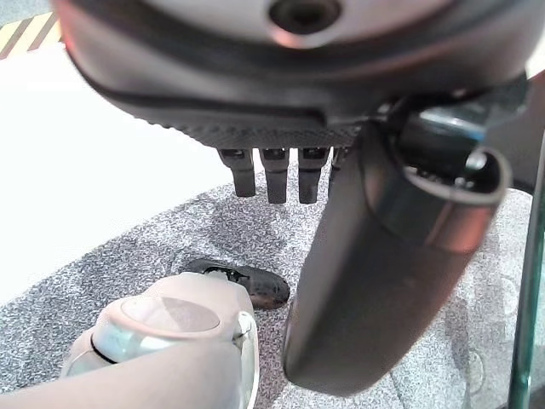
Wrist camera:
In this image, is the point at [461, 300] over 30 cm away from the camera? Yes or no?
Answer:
Yes.
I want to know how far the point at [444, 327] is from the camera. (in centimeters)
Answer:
About 55.4 cm.
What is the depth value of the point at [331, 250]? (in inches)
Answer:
About 2.9 in.
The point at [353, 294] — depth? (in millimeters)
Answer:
About 71 mm.
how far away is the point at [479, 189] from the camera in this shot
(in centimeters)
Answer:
About 5.5 cm.
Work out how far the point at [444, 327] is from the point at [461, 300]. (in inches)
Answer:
About 2.9 in.
